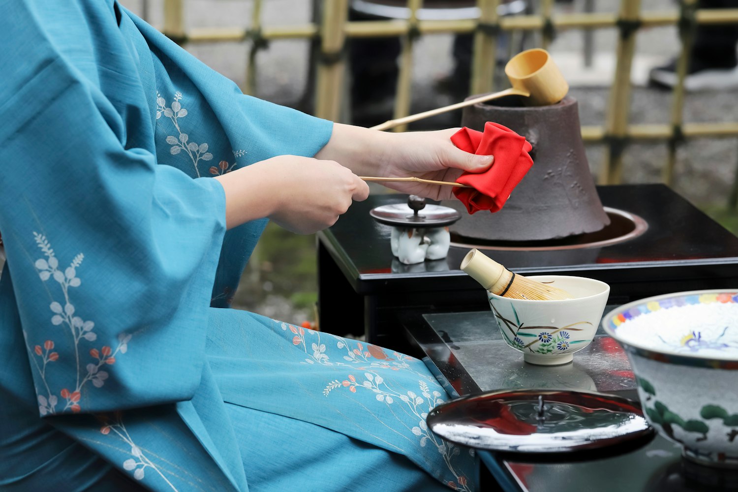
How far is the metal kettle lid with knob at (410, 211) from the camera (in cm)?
310.2
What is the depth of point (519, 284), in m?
2.85
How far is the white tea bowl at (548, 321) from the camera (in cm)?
282.4
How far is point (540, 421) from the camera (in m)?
2.69
